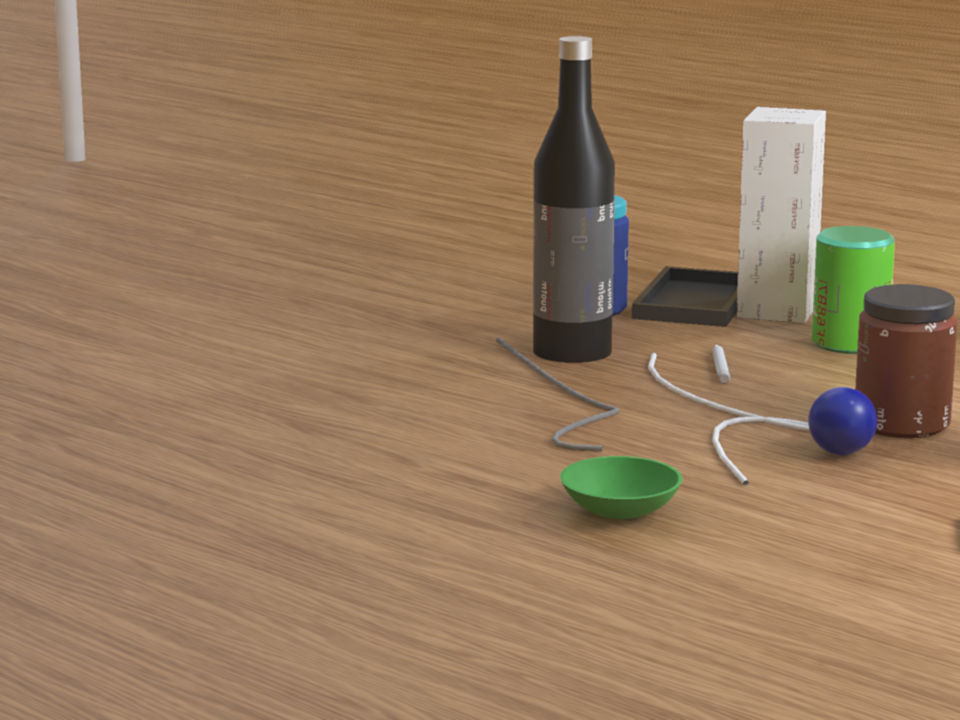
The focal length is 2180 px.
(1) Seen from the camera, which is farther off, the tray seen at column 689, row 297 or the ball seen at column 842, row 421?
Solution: The tray.
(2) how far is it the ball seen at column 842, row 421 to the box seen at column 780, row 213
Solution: 1.4ft.
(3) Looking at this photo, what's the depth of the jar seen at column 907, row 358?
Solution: 6.0ft.
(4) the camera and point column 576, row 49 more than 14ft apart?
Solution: No.
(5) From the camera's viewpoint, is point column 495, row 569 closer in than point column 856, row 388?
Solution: Yes.
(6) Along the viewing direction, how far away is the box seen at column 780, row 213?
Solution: 7.1ft.
